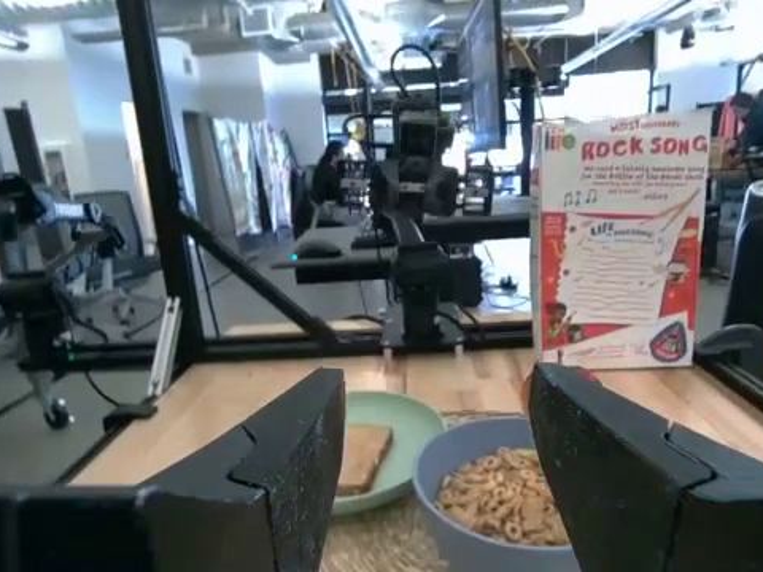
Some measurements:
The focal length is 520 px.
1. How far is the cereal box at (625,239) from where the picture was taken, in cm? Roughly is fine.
It's 64 centimetres away.
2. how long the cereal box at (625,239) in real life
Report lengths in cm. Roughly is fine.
31 centimetres, roughly.
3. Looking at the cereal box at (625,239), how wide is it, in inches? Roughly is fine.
The cereal box at (625,239): about 8 inches.
